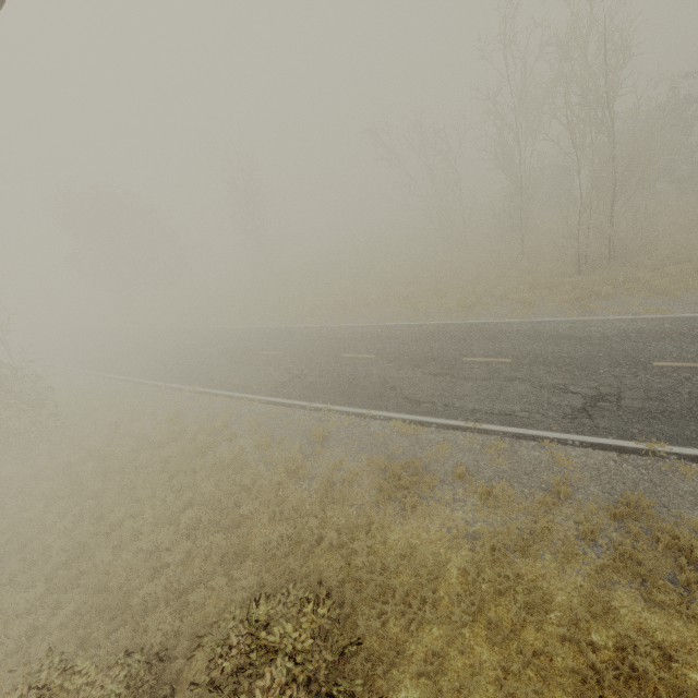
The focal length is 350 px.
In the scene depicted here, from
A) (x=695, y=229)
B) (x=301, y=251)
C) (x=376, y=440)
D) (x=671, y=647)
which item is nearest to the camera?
(x=671, y=647)

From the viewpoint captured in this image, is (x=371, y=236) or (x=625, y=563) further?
(x=371, y=236)

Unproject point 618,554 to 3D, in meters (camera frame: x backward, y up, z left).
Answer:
(-7.00, -4.13, -5.42)

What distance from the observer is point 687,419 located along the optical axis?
9.03 m

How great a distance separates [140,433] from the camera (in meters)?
16.5

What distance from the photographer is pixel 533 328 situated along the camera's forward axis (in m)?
14.8

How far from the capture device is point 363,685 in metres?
6.40

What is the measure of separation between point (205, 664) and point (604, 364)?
42.9 ft

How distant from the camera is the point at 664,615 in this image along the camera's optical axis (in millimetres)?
6137

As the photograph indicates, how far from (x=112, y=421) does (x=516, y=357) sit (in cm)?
1914

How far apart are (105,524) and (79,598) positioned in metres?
2.43

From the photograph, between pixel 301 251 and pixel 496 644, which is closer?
pixel 496 644

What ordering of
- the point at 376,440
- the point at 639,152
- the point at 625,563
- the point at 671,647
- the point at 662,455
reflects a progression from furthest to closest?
the point at 639,152
the point at 376,440
the point at 662,455
the point at 625,563
the point at 671,647

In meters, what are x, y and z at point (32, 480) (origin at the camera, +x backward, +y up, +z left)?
(-14.66, -5.52, 13.31)

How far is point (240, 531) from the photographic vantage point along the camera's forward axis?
980 centimetres

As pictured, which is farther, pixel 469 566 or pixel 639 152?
pixel 639 152

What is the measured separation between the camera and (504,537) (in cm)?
794

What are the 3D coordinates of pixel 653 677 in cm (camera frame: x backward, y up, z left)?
(-558, -526, -488)

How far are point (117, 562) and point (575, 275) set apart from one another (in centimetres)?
2299

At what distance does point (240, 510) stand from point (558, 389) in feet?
34.4

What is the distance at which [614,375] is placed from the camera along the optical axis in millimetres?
11031
